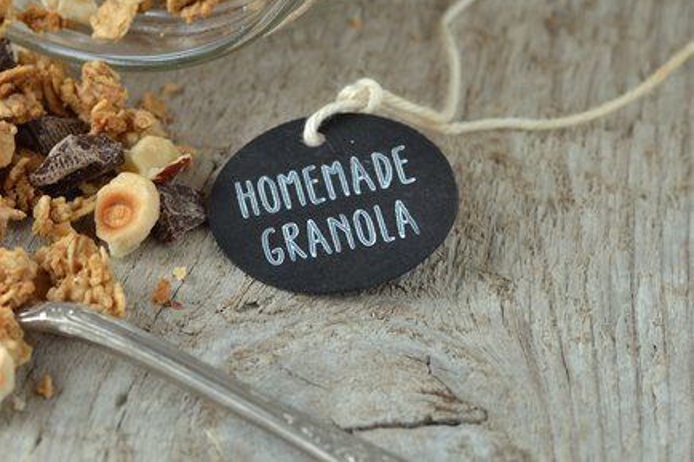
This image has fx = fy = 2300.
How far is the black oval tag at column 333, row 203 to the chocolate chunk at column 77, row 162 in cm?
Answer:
approximately 4.2 cm
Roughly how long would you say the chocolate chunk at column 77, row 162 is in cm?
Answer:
approximately 1.6 cm
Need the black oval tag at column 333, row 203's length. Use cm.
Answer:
approximately 3.9 cm
